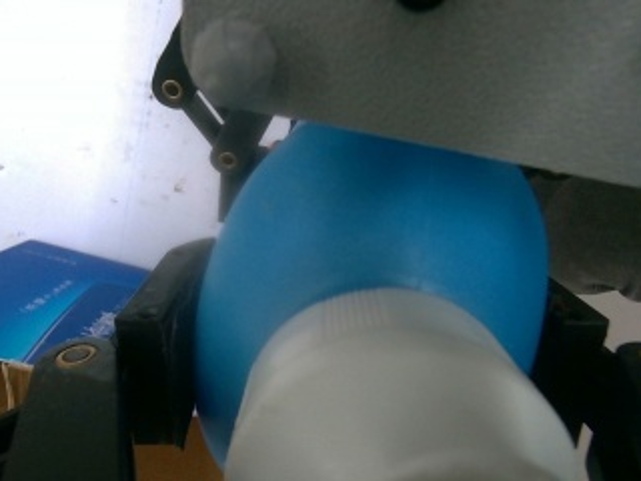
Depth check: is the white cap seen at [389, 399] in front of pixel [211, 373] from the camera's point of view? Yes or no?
yes
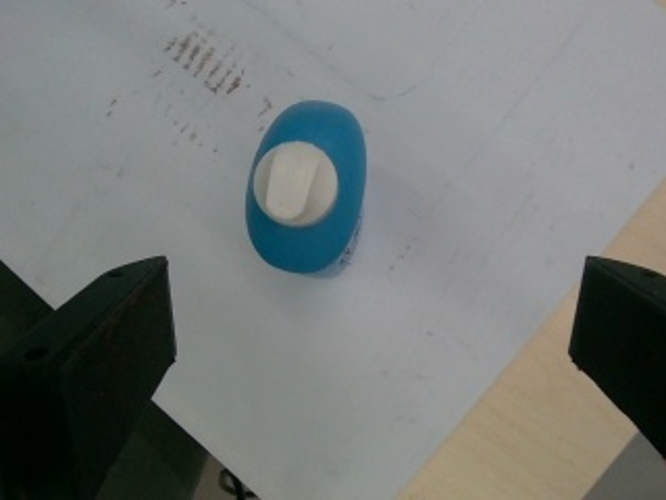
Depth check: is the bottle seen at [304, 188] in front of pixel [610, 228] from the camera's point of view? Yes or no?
yes
